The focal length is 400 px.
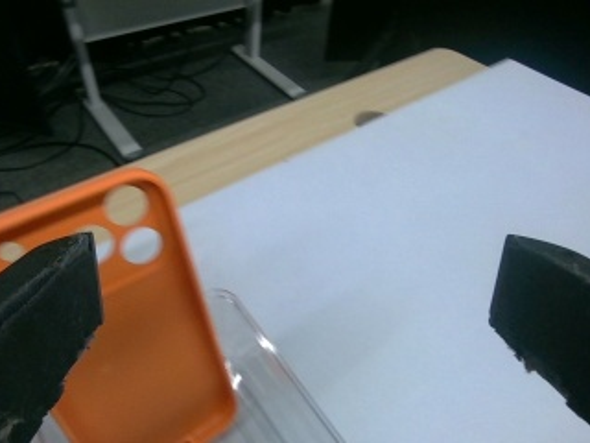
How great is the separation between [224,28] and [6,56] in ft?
4.009

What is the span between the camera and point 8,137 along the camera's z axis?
135.1cm

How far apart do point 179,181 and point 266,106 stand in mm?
1317

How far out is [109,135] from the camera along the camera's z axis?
136.2 centimetres

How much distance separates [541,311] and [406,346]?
20.9 cm

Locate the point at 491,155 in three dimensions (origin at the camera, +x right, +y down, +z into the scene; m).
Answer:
(0.198, -0.066, 0.423)

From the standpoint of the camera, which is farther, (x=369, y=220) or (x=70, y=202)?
(x=369, y=220)

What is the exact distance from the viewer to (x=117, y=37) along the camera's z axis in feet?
5.659

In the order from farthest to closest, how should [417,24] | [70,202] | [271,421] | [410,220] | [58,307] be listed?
[417,24], [410,220], [271,421], [70,202], [58,307]

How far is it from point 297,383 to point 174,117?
1.442 metres

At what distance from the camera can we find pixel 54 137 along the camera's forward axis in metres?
1.380

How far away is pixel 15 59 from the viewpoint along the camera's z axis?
997 millimetres

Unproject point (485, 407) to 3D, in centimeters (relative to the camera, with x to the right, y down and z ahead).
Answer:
(11.6, 11.4, 25.5)

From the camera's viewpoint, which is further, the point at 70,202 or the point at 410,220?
the point at 410,220

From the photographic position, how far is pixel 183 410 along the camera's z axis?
20.6 cm

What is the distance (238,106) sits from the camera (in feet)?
5.270

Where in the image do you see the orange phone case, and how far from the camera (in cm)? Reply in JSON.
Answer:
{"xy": [155, 353], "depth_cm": 18.4}

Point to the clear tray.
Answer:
(275,370)

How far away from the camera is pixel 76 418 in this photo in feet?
0.555
